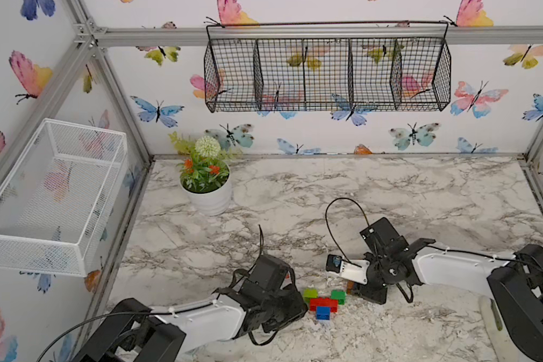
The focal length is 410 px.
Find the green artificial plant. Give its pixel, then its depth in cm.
(204, 167), 98.8 cm
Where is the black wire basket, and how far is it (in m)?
(333, 65), 0.990 m
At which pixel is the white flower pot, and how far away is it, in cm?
(211, 202), 104.6 cm
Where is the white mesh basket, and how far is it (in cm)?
(57, 199), 88.4 cm
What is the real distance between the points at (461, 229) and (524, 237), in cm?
16.0
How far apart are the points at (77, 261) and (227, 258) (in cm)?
40.1
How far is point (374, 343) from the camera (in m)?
0.881
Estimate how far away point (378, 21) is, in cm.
94.5
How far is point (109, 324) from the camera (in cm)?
47.6
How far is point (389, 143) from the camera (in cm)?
124.4
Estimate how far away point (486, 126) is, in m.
1.172
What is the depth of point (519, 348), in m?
0.539
